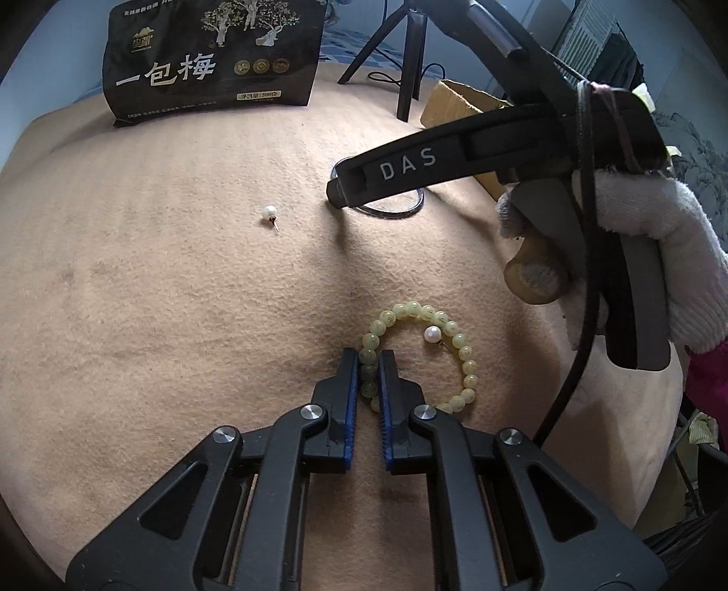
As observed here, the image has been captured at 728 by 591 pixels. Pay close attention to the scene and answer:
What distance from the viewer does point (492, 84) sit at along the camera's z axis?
1551mm

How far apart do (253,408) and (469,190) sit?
0.23m

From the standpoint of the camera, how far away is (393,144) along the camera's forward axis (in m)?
0.09

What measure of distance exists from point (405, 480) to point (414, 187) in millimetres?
117

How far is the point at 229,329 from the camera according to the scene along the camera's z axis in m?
0.11

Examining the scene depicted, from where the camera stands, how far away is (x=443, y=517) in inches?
1.65

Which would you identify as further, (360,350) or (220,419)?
(360,350)

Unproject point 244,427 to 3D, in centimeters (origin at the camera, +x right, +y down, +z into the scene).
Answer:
(-4.8, 5.5, 9.3)

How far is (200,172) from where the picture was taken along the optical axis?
158 mm

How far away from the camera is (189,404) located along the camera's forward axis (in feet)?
0.29

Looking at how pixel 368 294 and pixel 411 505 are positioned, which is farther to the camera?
pixel 368 294

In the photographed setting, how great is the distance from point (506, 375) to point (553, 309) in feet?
0.27

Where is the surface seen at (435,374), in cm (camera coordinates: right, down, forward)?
(3.3, 4.1, 12.6)

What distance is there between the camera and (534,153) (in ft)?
0.22

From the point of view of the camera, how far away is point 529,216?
103mm

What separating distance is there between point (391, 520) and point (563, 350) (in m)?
0.16

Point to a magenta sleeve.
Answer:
(707, 377)

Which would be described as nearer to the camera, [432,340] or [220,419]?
[220,419]
